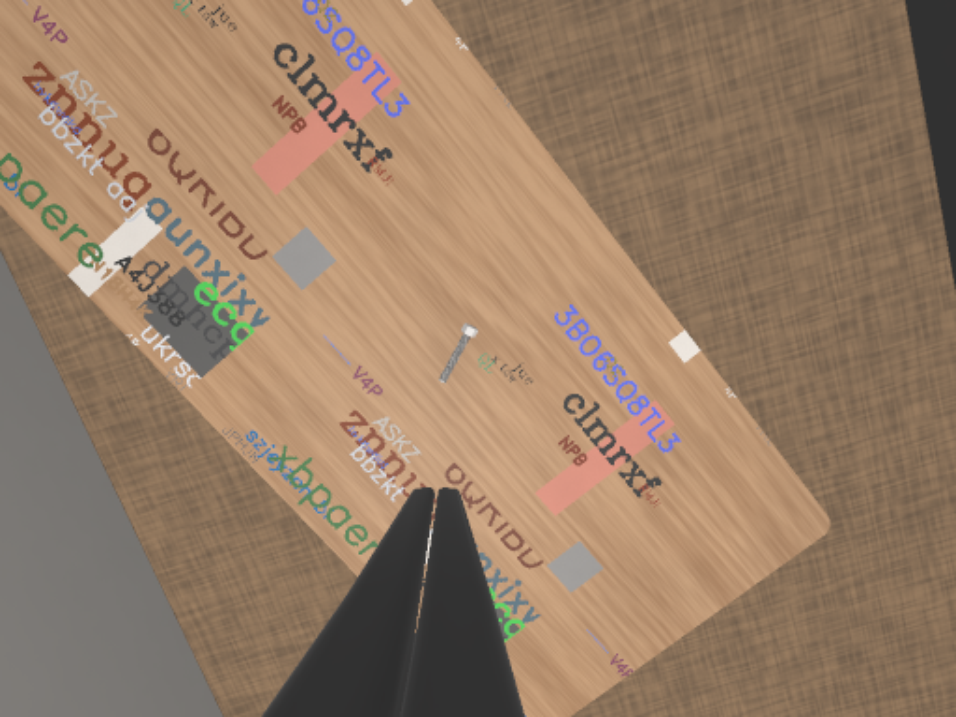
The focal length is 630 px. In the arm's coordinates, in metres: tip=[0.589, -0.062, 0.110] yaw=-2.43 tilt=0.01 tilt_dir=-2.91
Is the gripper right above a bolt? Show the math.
Bolt: pixel (458, 351)
Where the gripper would land: (452, 359)
Offset right in the image: about 0.004 m
Offset up in the image: about 0.005 m
Image right, in the arm's axes = (cos(yaw), sin(yaw)) = (cos(-2.43), sin(-2.43)) = (-0.757, -0.653)
Image up, in the arm's axes = (-sin(yaw), cos(yaw)) = (0.653, -0.757)
Move = offset right * image right + offset up * image up = 0.004 * (-0.757, -0.653) + 0.005 * (0.653, -0.757) = (0.000, -0.006) m
Goal = tip + move = (0.589, -0.062) + (0.000, -0.006) = (0.589, -0.068) m
Distance to move = sqrt(0.000^2 + (-0.006)^2) = 0.006 m
Lined up (within 0.02 m)? 0.006 < 0.02, so yes
